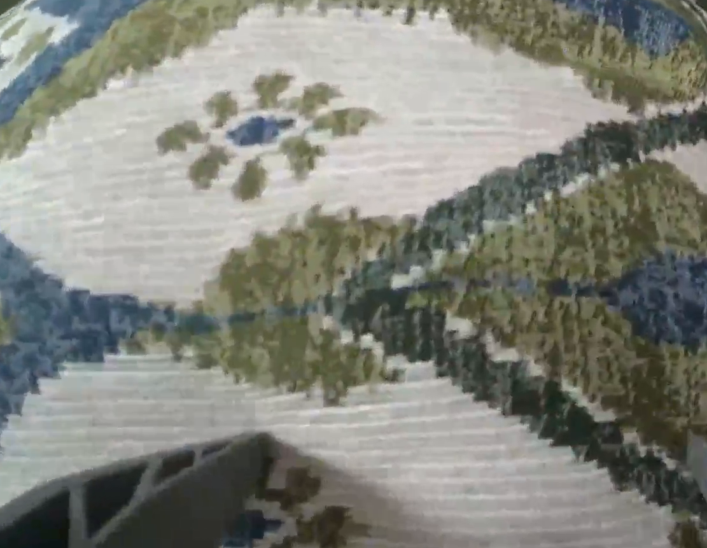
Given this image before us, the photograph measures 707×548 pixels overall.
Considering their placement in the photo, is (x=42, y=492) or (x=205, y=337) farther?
(x=205, y=337)

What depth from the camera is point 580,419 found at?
11.2 cm

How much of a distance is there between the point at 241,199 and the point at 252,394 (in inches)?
1.62

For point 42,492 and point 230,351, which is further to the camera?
point 230,351

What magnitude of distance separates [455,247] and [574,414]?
0.132 feet

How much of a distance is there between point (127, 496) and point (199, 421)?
0.132ft

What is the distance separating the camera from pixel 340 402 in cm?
12.2

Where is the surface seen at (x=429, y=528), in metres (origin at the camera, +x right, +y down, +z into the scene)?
(0.013, 0.049, 0.116)

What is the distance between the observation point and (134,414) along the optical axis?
0.434 feet

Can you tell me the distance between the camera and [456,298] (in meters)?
0.120

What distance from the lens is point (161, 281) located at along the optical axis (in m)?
0.137

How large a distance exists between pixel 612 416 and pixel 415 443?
0.126 feet

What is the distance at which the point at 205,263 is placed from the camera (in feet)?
0.444

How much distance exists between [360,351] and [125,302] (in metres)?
0.052

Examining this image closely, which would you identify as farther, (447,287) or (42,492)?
(447,287)

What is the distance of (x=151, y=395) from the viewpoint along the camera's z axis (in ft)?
0.434

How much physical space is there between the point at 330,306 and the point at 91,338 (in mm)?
53

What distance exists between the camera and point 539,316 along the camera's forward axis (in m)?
0.116

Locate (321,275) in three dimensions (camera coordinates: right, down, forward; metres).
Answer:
(-0.007, 0.000, 0.127)

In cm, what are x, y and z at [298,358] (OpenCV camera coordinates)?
(-1.1, 1.7, 12.5)

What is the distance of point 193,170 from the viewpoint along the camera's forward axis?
0.466 feet
